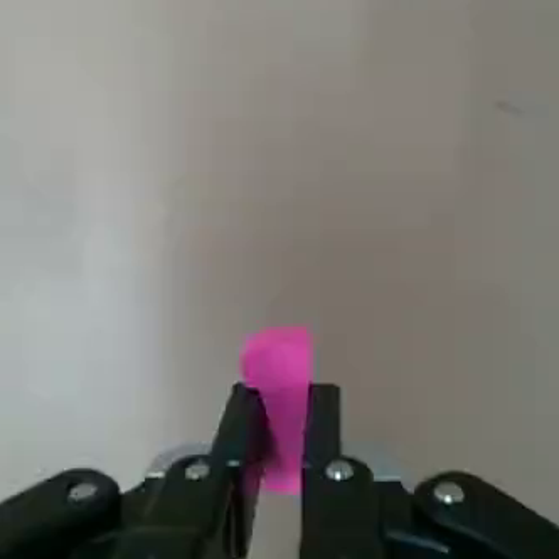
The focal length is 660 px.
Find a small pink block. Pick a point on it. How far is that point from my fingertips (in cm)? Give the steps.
Where the fingertips would meet: pixel (288, 419), depth: about 15.6 cm
Small pink block: pixel (276, 354), depth: about 15.2 cm
Ahead = object depth - fingertip depth = 15.2 - 15.6 = -0.4 cm
Right of the fingertips: about -0.2 cm
Down from the fingertips: about -1.7 cm
Distance = sqrt(ahead^2 + right^2 + down^2) = sqrt((-0.4)^2 + (-0.2)^2 + (-1.7)^2) = 1.8 cm
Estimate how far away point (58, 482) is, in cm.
10.4
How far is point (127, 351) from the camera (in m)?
0.25
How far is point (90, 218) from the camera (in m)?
0.25
